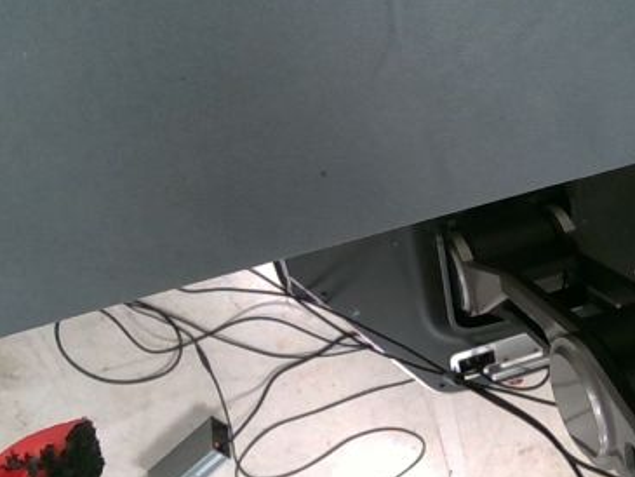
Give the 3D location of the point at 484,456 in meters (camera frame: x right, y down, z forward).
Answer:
(0.454, 0.593, 1.778)

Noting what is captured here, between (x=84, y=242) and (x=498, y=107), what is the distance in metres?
0.161

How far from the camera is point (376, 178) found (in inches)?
10.31

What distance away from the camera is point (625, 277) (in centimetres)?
72.8

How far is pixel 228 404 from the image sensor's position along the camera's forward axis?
153.0 cm

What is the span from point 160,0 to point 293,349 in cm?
129.8

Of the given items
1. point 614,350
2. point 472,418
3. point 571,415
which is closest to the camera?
point 614,350

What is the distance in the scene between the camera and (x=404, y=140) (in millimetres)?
257

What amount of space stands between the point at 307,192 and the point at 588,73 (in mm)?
116

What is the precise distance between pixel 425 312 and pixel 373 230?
29.43 inches

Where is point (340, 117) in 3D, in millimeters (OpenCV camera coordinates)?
(8, -43, 248)

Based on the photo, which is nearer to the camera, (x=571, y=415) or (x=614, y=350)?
(x=614, y=350)

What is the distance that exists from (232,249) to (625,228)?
875 mm

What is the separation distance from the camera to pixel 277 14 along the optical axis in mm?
228

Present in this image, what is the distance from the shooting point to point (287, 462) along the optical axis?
1.656 metres

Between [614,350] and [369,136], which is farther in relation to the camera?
[614,350]

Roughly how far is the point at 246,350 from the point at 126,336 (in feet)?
0.808

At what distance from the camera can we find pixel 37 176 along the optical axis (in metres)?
0.240

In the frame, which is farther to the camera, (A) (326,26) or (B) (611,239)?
(B) (611,239)

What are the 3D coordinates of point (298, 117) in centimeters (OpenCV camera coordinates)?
(-0.6, -4.2, 24.5)

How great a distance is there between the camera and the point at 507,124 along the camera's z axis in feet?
0.855

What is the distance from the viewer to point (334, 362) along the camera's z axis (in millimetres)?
1525

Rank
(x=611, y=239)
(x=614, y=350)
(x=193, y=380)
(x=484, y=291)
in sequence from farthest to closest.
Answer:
1. (x=193, y=380)
2. (x=611, y=239)
3. (x=484, y=291)
4. (x=614, y=350)
